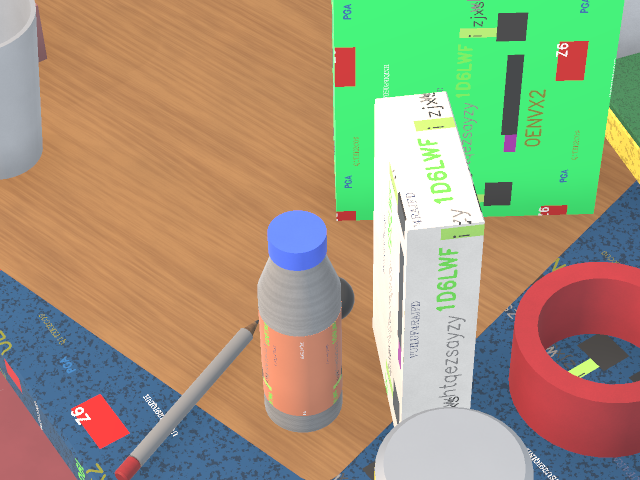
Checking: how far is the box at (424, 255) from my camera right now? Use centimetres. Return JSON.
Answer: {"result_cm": 80.0}
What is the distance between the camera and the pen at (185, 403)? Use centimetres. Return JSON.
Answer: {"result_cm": 93.3}
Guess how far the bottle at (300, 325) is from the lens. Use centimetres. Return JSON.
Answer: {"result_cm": 86.2}
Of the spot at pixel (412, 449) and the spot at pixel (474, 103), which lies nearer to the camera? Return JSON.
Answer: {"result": "spot at pixel (412, 449)"}
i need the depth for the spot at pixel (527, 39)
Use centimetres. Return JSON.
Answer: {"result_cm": 93.7}
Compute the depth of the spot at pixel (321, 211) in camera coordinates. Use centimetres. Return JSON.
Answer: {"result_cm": 104.6}
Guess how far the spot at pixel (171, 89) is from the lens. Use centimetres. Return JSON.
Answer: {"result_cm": 112.8}
